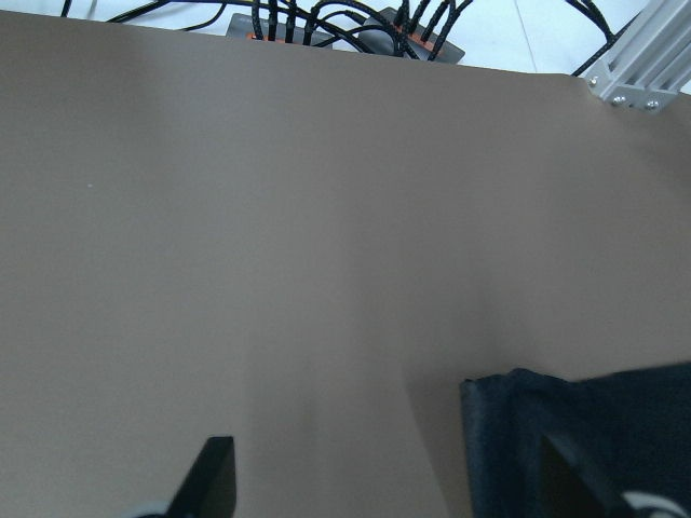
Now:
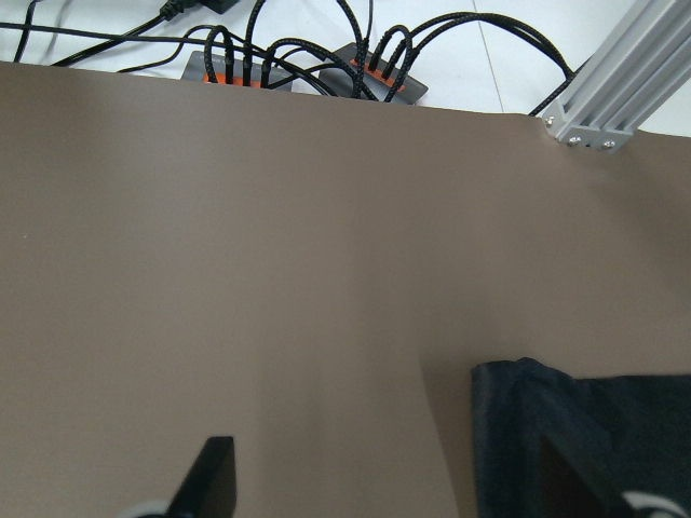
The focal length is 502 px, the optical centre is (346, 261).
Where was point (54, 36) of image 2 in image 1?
[94, 0]
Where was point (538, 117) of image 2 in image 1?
[580, 77]
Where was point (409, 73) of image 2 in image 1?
[447, 38]
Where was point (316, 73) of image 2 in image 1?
[356, 35]
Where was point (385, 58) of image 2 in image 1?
[423, 23]
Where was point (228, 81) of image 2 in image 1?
[270, 39]
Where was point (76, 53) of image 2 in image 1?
[118, 15]
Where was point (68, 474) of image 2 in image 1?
[141, 408]
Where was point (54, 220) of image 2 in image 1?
[115, 169]
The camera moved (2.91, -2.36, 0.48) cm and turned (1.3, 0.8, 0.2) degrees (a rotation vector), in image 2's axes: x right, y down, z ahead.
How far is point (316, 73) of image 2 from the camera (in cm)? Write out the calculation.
Same point in image 1: (356, 35)
Lens distortion: small
With the camera's turn undone = (356, 35) rotated by (-1.3, -0.8, -0.2) degrees = (348, 49)
Parallax in x = 348 - 316 = 32 px
Pixels from centre = 348 - 346 = 2 px
Depth = (focal length * move right - pixels from centre * move ahead) / parallax = (502 * 2.91 - 2 * 0.48) / 32 = (1460.82 - 0.96) / 32 = 1459.86 / 32 = 45.6 cm
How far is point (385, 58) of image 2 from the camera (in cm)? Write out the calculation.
Same point in image 1: (423, 23)
Lens distortion: small
With the camera's turn undone = (423, 23) rotated by (-1.3, -0.8, -0.2) degrees = (414, 37)
Parallax in x = 414 - 385 = 29 px
Pixels from centre = 414 - 346 = 68 px
Depth = (focal length * move right - pixels from centre * move ahead) / parallax = (502 * 2.91 - 68 * 0.48) / 29 = (1460.82 - 32.64) / 29 = 1428.18 / 29 = 49.2 cm
